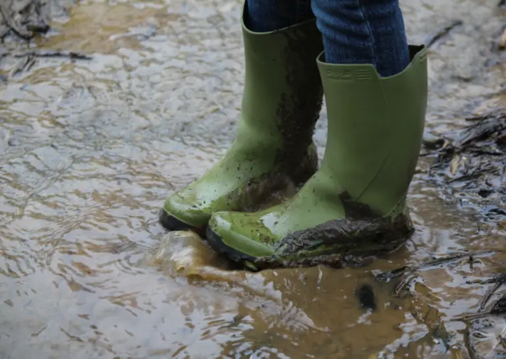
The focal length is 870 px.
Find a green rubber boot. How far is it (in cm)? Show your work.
Position in the image: (343, 176)
Edge pixels: (260, 267), (426, 52)
Span in pixels = sqrt((426 - 260)^2 + (267 - 52)^2) = 272 px
Real span ≈ 36.0 cm
Depth = focal length * real span / span in pixels = 870 * 36.0 / 272 = 115.1 cm
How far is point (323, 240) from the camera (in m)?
1.162
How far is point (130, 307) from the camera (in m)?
1.089
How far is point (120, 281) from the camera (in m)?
1.141
